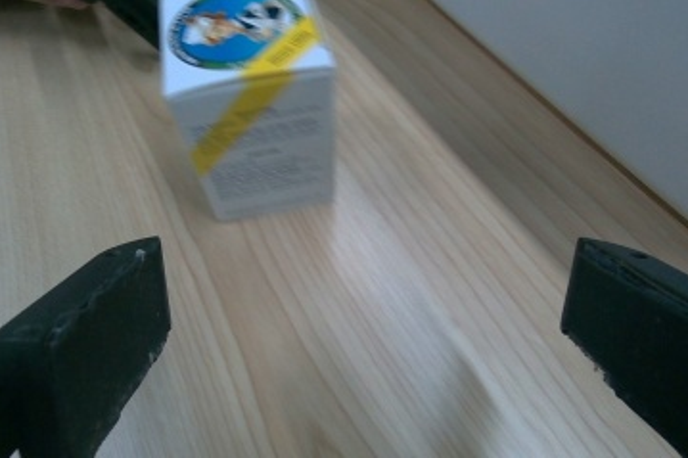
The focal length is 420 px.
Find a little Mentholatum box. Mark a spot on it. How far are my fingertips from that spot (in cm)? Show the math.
Where the fingertips would meet: pixel (360, 252), depth ≈ 11.2 cm
Little Mentholatum box: pixel (248, 60), depth ≈ 11.5 cm
Forward = object depth − fingertip depth = 11.5 − 11.2 = 0.3 cm
Right of the fingertips ≈ -3.1 cm
Down from the fingertips ≈ -5.3 cm
Total distance = √(forward² + right² + down²) = √(0.3² + (-3.1)² + (-5.3)²) = 6.1 cm
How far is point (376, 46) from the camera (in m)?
0.210
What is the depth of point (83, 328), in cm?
6.1
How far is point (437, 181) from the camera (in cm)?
16.7
